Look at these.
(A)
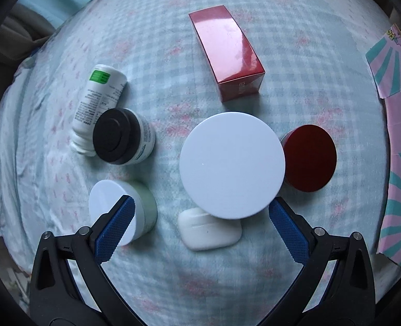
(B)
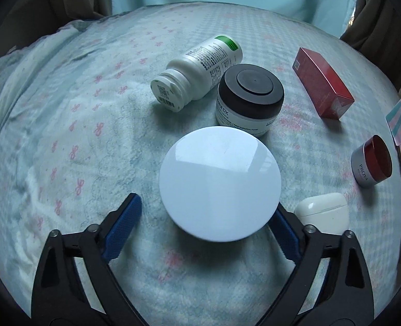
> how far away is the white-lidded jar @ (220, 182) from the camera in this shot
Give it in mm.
about 78 mm
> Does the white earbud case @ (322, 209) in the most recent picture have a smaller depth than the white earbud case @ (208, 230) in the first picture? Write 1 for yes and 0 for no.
1
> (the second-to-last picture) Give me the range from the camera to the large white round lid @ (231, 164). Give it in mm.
about 92 mm
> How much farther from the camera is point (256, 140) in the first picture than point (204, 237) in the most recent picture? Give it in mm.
21 mm
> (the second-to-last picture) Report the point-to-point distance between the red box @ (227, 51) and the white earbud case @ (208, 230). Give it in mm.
about 159 mm
